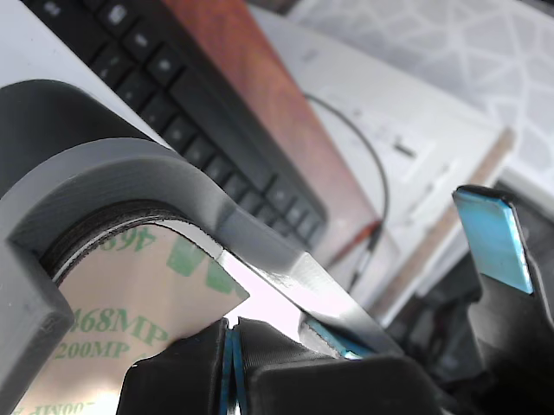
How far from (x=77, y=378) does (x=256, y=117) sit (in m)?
0.512

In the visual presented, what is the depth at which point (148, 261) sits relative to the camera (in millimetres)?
111

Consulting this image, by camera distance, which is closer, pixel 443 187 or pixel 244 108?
pixel 244 108

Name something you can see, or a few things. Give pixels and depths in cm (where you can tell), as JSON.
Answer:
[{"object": "black keyboard", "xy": [200, 130], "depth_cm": 54.6}, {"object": "grey fixture", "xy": [131, 172], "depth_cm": 10.6}, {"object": "thin cable", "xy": [386, 194]}, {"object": "protective film", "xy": [131, 302]}]

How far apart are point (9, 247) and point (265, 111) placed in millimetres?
535

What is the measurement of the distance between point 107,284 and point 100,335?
0.012 metres

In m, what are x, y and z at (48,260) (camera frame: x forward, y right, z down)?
(0.099, -0.042, 0.007)

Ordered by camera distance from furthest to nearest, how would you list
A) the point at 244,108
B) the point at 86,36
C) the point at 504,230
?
1. the point at 244,108
2. the point at 86,36
3. the point at 504,230

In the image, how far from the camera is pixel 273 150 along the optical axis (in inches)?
25.49

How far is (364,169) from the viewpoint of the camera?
5.482 feet

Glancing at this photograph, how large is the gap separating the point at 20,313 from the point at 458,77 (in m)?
2.093

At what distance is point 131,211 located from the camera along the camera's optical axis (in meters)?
0.107

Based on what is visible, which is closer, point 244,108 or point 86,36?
point 86,36

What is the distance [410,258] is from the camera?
1.592m

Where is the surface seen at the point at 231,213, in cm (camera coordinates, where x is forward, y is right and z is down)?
(13.1, -1.2, -0.2)

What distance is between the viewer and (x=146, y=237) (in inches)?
4.22

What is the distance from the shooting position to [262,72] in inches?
22.87

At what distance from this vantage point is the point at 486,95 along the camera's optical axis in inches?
77.96
